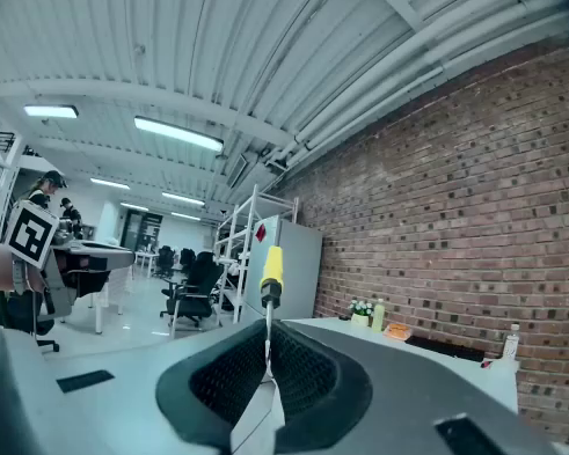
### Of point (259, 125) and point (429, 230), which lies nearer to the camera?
point (429, 230)

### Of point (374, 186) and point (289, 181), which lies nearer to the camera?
point (374, 186)

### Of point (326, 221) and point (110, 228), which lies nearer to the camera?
point (326, 221)

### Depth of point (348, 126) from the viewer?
1.54 m

